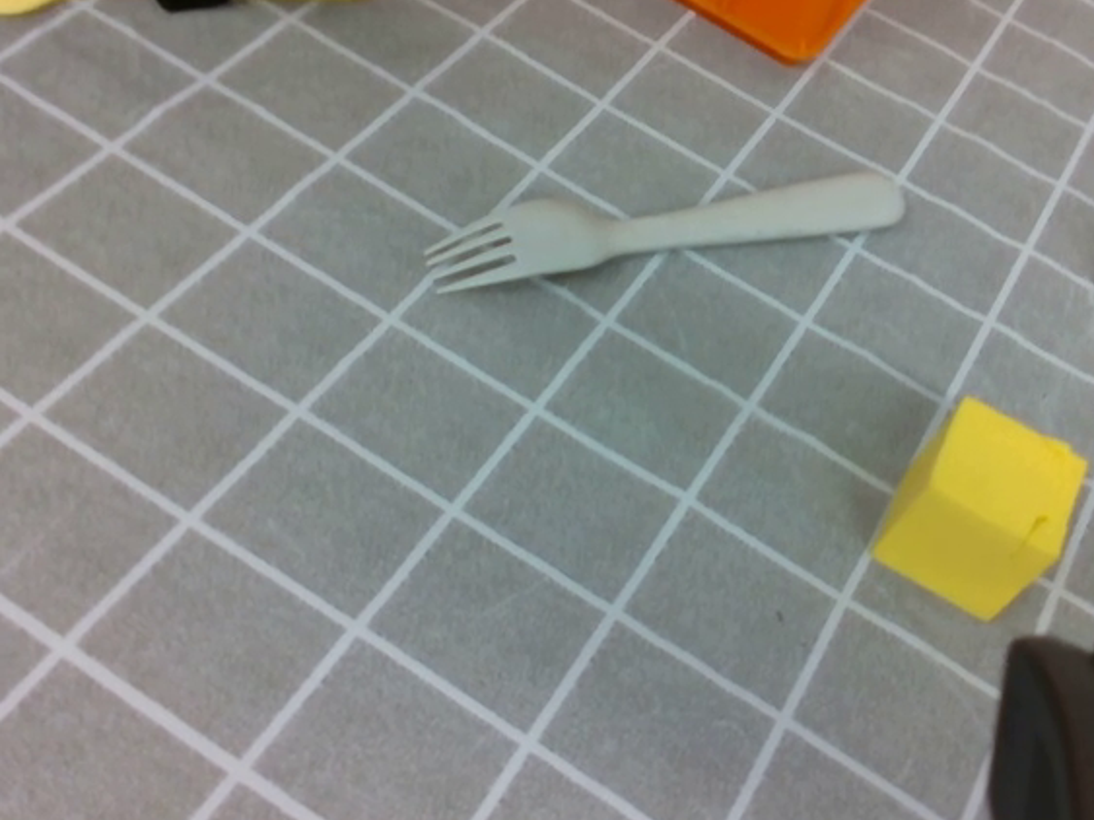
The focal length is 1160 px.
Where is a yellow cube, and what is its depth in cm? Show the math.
Position in the image: (976, 506)
Endpoints: (938, 594), (1029, 430)
Apparent size = sqrt((1029 - 938)**2 + (594 - 430)**2) = 188 px
True size ~ 4.9 cm
Distance from the camera = focal length * true size / apparent size = 1160 * 4.9 / 188 = 30.2 cm
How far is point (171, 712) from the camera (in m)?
0.256
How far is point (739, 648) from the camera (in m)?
0.290
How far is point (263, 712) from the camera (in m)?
0.260
